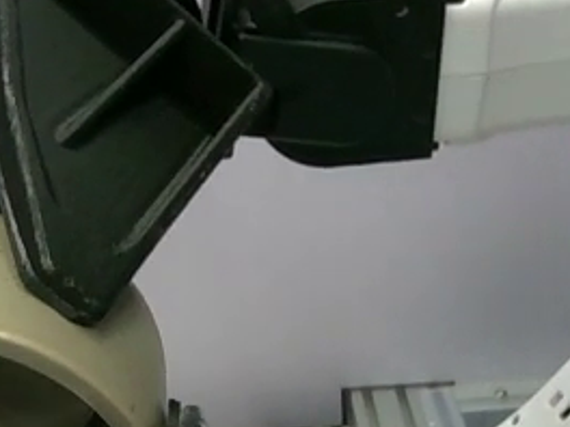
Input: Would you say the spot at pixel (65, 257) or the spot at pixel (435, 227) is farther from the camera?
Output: The spot at pixel (435, 227)
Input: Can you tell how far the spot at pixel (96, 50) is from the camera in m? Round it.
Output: About 0.18 meters
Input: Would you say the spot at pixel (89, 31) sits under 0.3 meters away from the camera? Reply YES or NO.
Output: YES
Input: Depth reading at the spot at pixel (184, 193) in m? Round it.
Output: About 0.16 meters
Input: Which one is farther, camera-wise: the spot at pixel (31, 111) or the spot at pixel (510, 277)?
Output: The spot at pixel (510, 277)
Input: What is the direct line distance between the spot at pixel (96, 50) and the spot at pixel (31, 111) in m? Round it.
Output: About 0.03 meters
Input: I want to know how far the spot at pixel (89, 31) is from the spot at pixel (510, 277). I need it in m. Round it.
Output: About 0.60 meters
